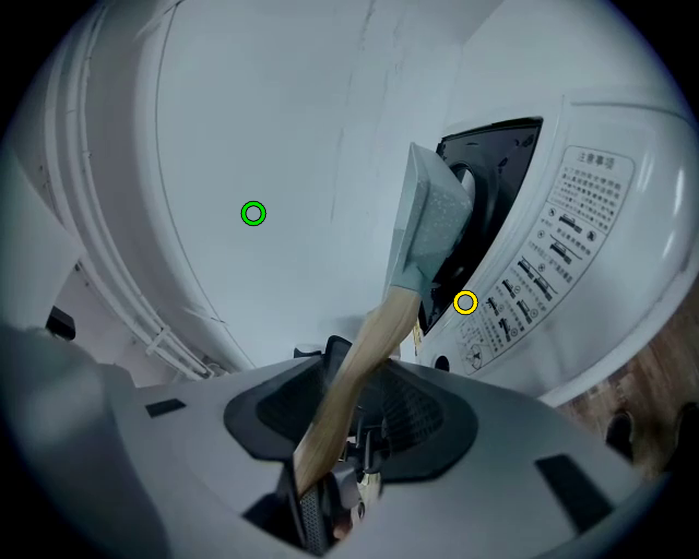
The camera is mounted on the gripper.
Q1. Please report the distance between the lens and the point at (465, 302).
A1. 114 millimetres

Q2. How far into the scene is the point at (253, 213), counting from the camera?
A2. 650 millimetres

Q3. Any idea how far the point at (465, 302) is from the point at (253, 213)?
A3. 807 millimetres

